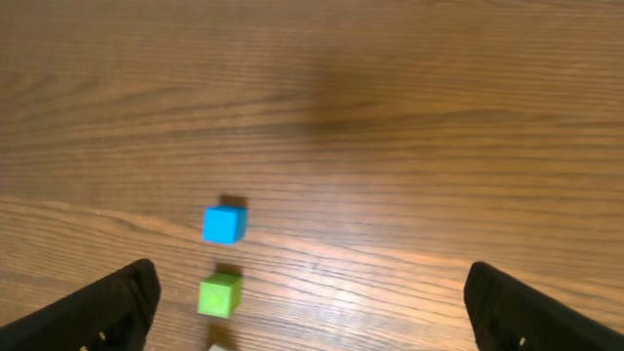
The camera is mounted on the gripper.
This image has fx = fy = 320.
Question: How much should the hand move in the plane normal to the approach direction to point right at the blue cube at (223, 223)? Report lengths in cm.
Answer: To center the blue cube at (223, 223) on the tool axis, the gripper moves 7.2 cm left and 7.9 cm down.

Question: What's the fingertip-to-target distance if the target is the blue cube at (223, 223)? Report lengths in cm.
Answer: Straight-line range from the fingertips to the blue cube at (223, 223): 17.2 cm.

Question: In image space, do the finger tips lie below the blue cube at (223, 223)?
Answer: Yes.

